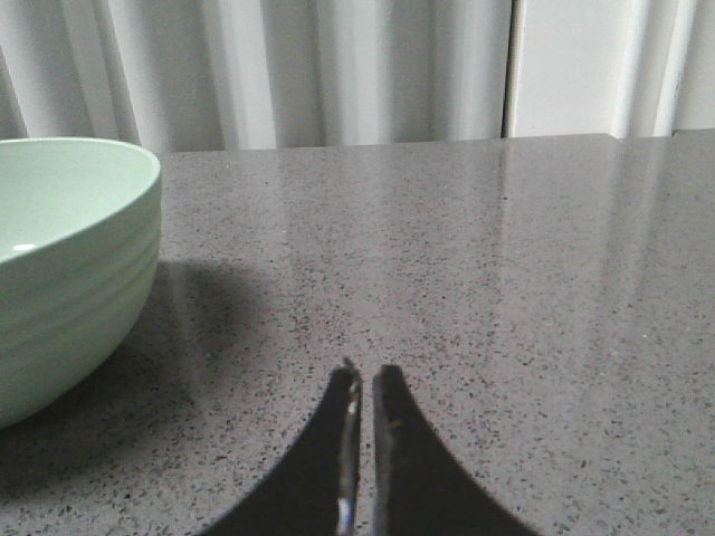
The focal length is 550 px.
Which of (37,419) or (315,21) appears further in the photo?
(315,21)

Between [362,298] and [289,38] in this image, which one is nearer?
[362,298]

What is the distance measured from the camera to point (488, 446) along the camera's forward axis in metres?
0.22

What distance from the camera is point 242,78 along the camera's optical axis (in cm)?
63.0

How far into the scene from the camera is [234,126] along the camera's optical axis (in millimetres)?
665

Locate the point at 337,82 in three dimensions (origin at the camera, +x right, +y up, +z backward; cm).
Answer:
(-2.8, 20.5, -64.5)

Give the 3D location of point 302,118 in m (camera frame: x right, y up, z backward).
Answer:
(-0.072, 0.165, -0.659)

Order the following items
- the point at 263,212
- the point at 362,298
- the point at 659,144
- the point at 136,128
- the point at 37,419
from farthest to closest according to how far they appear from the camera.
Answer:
the point at 136,128
the point at 659,144
the point at 263,212
the point at 362,298
the point at 37,419

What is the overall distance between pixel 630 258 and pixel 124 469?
1.034 feet

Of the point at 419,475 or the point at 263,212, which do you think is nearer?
the point at 419,475

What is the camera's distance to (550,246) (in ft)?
1.25

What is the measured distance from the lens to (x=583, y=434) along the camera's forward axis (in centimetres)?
22.4

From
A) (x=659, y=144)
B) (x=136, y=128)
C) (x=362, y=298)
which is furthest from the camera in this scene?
(x=136, y=128)

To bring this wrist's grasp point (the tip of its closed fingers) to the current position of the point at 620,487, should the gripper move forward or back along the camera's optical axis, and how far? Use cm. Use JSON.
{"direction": "forward", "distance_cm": 8.4}

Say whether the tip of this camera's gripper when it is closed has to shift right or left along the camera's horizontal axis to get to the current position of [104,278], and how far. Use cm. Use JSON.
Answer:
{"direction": "left", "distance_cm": 9.8}

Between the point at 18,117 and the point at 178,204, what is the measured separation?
13.13 inches

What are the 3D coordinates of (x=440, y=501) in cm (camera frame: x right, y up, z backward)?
(1.0, -3.1, -6.9)

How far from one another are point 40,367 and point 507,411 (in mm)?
186

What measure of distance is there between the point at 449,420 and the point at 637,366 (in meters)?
0.10

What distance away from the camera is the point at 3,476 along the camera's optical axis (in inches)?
8.57

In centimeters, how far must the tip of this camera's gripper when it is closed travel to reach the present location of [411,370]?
15.3

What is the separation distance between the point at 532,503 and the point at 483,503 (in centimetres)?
14.7

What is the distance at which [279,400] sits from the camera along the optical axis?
0.822ft

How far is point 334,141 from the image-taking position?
68.0cm

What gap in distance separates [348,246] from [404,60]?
1.015 ft

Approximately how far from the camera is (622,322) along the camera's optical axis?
29.5 centimetres

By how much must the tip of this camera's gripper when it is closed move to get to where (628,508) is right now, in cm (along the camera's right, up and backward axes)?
(9.2, -5.6, -7.5)
